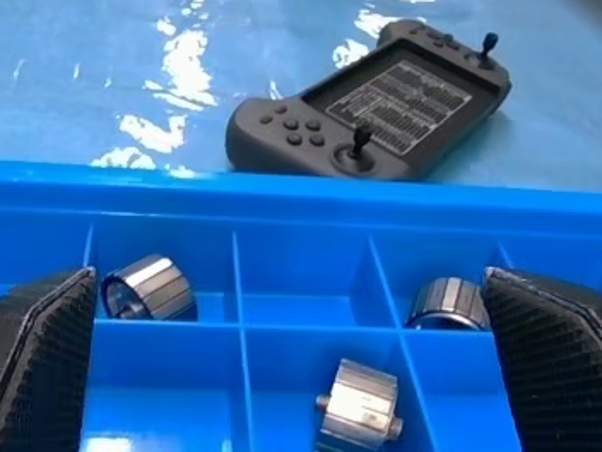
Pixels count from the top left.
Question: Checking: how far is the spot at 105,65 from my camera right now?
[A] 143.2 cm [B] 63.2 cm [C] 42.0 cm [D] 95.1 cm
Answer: [C]

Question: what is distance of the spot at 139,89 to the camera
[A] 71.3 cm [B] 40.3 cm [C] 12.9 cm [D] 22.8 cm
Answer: [B]

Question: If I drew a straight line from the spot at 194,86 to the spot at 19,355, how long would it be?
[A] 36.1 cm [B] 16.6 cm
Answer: [A]

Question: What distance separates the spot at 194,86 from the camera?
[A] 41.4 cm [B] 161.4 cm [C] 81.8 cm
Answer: [A]

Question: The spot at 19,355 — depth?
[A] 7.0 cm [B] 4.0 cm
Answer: [A]

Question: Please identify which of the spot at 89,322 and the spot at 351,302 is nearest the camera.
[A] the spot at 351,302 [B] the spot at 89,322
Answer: [B]

